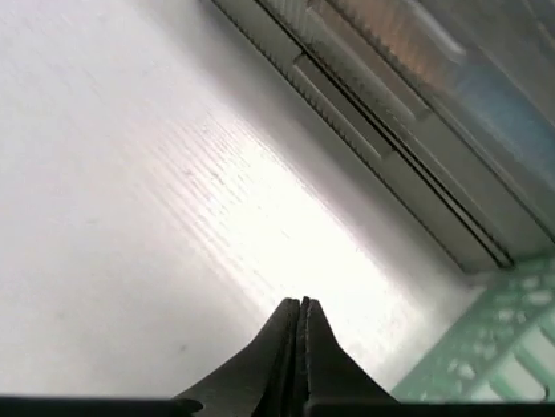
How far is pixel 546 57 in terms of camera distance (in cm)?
14.9

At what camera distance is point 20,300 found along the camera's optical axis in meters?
0.303

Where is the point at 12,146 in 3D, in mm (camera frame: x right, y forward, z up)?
(-154, 321, 35)

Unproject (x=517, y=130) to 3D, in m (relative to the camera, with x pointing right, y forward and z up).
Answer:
(0.083, 0.177, 0.027)

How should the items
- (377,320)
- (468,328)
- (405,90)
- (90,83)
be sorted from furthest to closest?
(90,83)
(377,320)
(468,328)
(405,90)

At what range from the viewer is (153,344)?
29.9cm

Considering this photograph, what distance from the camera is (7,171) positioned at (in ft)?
1.042

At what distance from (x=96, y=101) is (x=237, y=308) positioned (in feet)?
0.493

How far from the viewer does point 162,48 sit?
33.5 centimetres

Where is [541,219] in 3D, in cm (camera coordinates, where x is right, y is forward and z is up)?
(10.7, 20.3, -0.4)

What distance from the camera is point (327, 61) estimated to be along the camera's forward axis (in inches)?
10.33

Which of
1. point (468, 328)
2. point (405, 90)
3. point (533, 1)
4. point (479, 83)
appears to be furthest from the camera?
point (468, 328)

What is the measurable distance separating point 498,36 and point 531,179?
0.201 feet

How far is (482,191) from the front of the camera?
0.747 feet

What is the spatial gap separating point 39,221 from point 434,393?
24.3 centimetres

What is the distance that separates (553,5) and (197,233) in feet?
0.731

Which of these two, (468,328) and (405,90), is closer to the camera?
(405,90)

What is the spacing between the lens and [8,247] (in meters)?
0.309

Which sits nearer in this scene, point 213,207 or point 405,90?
point 405,90

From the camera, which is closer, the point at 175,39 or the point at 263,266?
the point at 263,266

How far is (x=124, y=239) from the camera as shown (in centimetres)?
31.1

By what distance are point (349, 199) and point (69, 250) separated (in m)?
0.167

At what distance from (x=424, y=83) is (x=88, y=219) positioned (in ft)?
0.681
